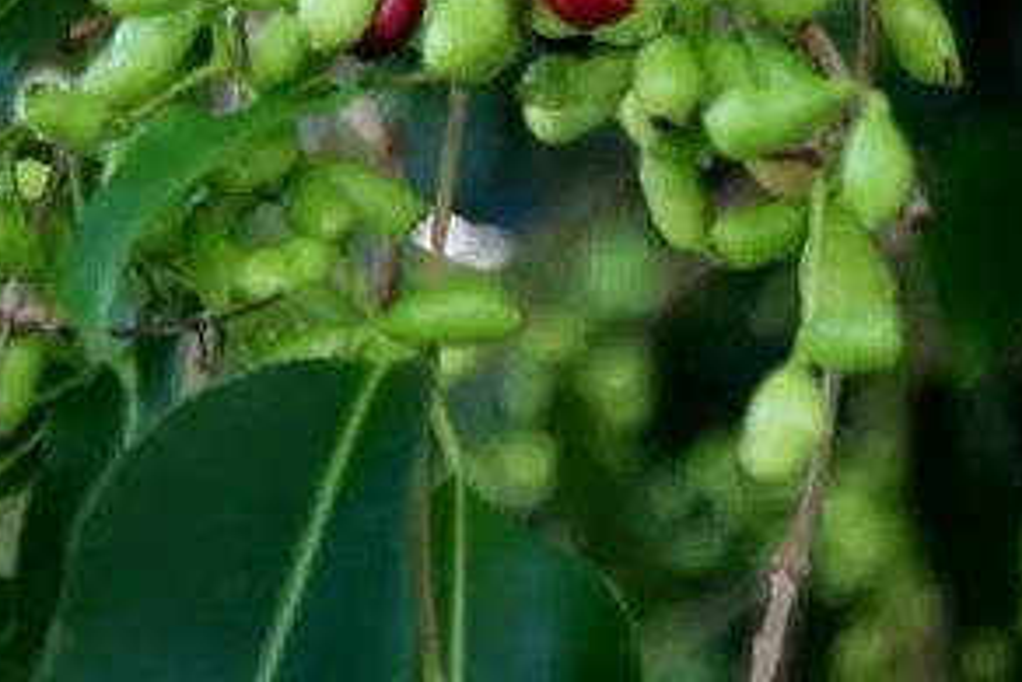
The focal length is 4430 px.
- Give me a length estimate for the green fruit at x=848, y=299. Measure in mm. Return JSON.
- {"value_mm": 18}
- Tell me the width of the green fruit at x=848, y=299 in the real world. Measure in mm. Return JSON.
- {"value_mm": 11}
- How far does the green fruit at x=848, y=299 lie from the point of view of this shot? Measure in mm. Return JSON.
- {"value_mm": 506}
